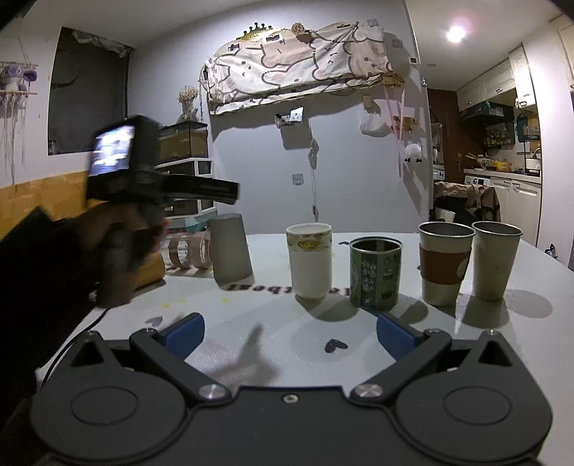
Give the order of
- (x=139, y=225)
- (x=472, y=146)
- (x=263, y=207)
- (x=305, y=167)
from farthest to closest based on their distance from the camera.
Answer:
(x=472, y=146), (x=263, y=207), (x=305, y=167), (x=139, y=225)

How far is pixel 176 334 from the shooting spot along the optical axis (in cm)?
10.0

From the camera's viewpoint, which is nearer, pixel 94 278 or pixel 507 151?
pixel 94 278

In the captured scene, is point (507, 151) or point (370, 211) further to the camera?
point (507, 151)

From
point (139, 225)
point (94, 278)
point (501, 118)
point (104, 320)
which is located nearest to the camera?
point (94, 278)

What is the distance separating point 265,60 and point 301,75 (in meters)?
0.221

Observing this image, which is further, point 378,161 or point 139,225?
point 378,161

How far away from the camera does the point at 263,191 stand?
1.354m

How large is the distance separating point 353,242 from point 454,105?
11.334ft

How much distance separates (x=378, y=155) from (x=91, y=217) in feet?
4.019

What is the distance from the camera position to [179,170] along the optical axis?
1185 millimetres

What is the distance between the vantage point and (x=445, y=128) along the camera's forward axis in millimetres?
2685

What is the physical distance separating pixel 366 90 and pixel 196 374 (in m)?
1.337

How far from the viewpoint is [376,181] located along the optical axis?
1211mm

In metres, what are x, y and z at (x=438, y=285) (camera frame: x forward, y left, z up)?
(0.310, -0.190, -0.047)

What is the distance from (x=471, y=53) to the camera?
1.412m

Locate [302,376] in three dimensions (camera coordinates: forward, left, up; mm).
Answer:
(232, -10, -121)

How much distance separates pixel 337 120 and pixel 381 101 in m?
0.241

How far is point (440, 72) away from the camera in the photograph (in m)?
2.034

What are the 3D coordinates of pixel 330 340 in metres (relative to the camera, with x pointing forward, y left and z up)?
(0.285, -0.042, -0.103)

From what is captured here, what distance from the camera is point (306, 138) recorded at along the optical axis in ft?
4.013

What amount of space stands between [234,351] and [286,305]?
0.115 meters

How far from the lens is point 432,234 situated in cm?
29.5
